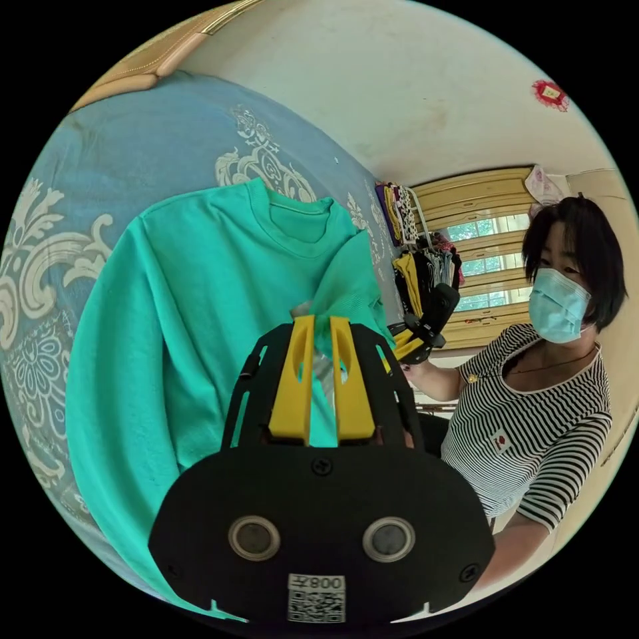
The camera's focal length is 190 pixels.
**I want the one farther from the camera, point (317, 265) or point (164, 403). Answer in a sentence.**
Point (317, 265) is further.

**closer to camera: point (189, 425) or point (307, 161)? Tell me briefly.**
Looks like point (189, 425).

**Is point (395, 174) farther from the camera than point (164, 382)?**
Yes.

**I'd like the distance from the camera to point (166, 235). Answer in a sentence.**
I'd estimate 13.6 cm.

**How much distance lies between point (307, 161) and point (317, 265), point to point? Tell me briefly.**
Somewhere around 33.8 cm.

